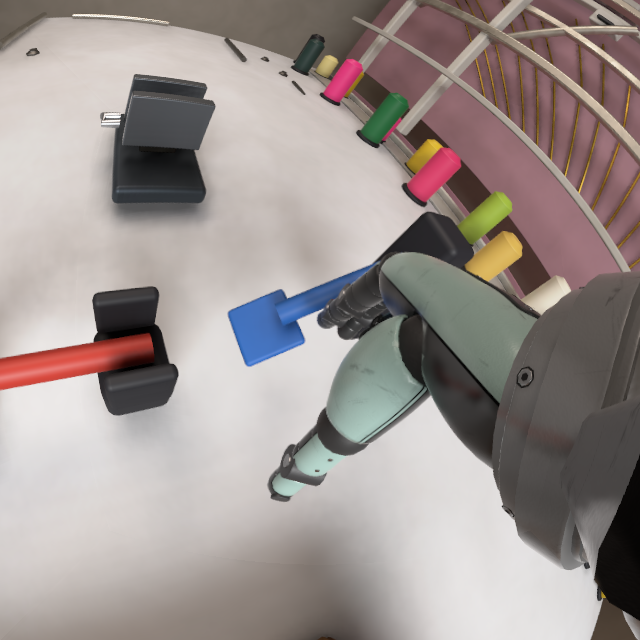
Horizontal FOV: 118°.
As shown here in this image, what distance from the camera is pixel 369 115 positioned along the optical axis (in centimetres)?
133.5

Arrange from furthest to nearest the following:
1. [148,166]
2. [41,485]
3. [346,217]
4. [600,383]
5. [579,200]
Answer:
1. [579,200]
2. [346,217]
3. [148,166]
4. [41,485]
5. [600,383]

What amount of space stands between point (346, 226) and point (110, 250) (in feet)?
1.475

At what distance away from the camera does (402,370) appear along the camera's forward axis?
0.086m

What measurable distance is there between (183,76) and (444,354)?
1034mm

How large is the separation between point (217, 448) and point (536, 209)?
182.6 cm

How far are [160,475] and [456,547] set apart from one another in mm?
429

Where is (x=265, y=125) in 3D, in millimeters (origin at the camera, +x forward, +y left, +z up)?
(703, 144, 513)

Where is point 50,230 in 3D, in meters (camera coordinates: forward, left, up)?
(0.282, 0.345, 0.115)

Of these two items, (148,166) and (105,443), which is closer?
(105,443)

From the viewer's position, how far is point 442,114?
164.1 cm

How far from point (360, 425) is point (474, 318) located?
5.1cm

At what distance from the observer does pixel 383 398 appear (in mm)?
90

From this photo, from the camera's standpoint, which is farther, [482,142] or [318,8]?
[318,8]

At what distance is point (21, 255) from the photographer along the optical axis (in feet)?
0.808

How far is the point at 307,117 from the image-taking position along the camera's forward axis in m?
0.891

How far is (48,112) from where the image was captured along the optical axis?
1.147ft

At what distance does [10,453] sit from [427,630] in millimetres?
537

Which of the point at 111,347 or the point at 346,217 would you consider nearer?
the point at 111,347

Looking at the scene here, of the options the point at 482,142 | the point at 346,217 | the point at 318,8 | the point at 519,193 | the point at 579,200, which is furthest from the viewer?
the point at 318,8

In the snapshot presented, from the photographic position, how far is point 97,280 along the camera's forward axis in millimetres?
296

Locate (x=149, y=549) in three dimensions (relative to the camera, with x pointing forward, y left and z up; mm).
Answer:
(196, 153, -206)

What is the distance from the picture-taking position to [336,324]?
7.98 inches
